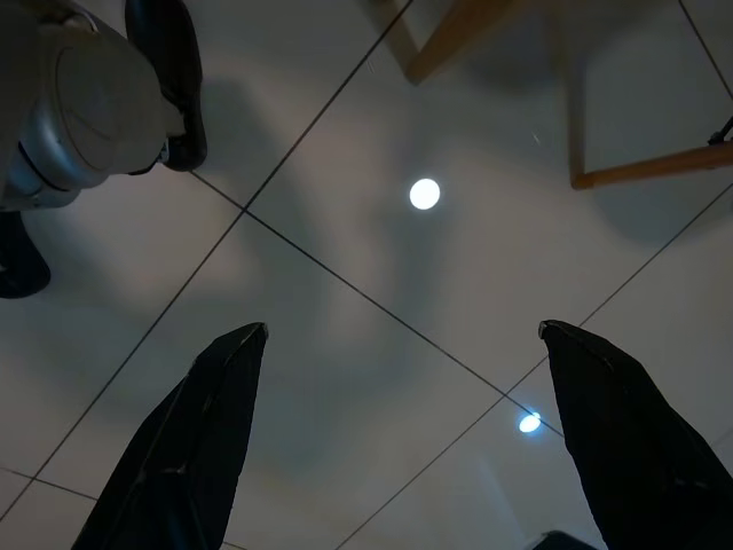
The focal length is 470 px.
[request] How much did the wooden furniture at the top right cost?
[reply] The photo can't show what the wooden furniture cost.
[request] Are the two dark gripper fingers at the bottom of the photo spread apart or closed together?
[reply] Spread apart
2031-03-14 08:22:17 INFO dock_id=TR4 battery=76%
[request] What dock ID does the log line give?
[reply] TR4
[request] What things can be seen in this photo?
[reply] Two dark gripper fingers, a shiny tiled floor with bright light reflections, wooden legs, and a grey and black device at the top left.
[request] Quick one: depth of the tiled floor at column 345, row 264?
[reply] 641 mm
